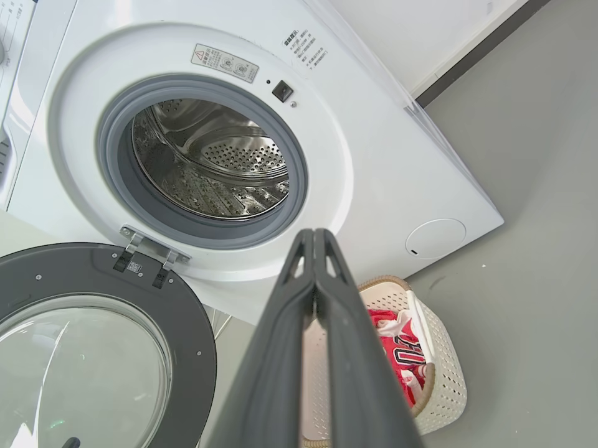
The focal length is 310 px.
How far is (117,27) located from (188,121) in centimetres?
50.4

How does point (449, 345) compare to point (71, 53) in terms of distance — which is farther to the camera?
point (449, 345)

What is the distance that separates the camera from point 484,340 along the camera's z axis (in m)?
0.513

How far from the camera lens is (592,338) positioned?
1.317 ft

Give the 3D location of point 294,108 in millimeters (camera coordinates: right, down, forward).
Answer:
(-7, -165, 436)

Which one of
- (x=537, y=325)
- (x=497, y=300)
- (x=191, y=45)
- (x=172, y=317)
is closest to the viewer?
(x=191, y=45)

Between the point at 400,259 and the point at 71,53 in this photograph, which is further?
the point at 400,259

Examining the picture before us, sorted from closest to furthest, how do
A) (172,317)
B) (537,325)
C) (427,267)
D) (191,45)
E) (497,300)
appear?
(191,45) < (537,325) < (497,300) < (172,317) < (427,267)

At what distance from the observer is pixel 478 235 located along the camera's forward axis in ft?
1.904

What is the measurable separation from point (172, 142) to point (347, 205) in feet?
1.974

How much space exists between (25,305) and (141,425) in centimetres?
27.3

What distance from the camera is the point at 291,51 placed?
368 mm

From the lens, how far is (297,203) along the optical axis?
0.553 m

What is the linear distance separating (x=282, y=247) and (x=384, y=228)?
205mm

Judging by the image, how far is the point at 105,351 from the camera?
0.526 metres

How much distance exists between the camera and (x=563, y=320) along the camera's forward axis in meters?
0.440

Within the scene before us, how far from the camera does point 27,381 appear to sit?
18.09 inches

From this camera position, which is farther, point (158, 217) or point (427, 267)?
point (427, 267)

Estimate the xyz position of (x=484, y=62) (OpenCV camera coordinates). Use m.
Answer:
(0.556, -0.486, 0.883)

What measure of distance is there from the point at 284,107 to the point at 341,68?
0.320ft

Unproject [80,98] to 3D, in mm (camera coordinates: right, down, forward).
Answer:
(-312, -180, 436)

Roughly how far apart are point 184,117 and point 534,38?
0.967 meters

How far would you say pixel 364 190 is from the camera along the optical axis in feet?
1.666
